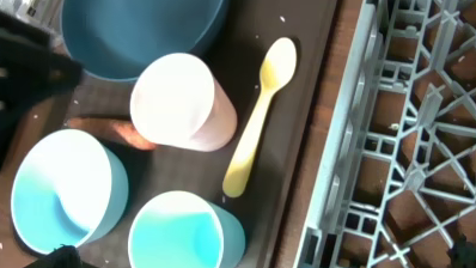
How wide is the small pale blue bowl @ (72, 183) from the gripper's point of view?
119 millimeters
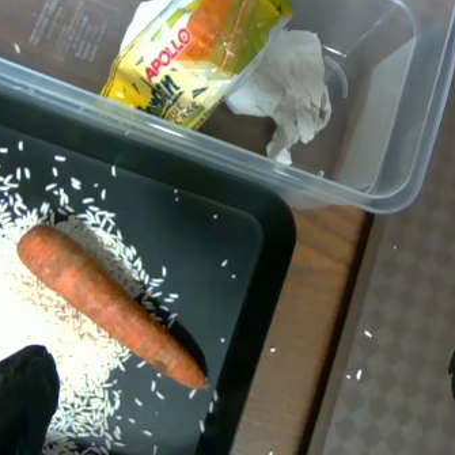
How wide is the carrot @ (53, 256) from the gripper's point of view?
21 millimeters
